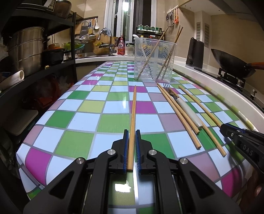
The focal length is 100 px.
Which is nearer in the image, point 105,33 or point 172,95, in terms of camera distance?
point 172,95

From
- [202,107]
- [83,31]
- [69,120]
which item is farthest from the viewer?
[83,31]

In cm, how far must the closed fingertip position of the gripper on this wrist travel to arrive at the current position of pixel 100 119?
6.0

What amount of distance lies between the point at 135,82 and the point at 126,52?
1.172 metres

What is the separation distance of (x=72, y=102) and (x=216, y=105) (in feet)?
1.215

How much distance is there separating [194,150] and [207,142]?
35 millimetres

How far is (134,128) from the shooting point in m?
0.142

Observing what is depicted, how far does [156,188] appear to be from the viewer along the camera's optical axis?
0.154ft

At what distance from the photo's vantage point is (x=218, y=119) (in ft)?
0.545

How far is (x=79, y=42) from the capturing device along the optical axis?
0.938 metres

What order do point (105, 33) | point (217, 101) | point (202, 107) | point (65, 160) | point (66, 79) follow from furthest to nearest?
point (105, 33) → point (66, 79) → point (217, 101) → point (202, 107) → point (65, 160)

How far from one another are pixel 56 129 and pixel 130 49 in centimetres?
138.4

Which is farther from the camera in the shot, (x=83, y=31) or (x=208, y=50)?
(x=83, y=31)

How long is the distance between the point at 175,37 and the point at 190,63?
0.484m

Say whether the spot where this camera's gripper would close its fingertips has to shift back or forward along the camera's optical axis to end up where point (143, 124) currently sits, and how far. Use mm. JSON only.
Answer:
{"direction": "forward", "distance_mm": 24}

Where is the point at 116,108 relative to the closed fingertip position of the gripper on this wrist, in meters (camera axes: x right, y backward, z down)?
(-0.029, -0.059, -0.033)

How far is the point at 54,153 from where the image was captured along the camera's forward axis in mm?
89

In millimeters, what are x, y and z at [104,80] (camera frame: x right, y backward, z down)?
(-95, -329, -91)

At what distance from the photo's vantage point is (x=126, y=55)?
1.230 metres

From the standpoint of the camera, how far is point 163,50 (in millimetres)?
299

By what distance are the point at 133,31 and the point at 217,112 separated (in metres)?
1.534

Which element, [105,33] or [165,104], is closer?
[165,104]

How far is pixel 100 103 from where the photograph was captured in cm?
20.1

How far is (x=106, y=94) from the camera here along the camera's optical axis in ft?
0.787

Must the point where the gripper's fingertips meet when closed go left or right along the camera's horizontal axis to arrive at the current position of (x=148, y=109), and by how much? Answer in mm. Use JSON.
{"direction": "right", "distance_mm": 31}

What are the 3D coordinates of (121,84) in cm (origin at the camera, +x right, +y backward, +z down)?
(-3.2, -30.8, -7.1)

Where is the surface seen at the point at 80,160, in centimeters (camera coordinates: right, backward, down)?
(-4.0, -6.4, 4.2)
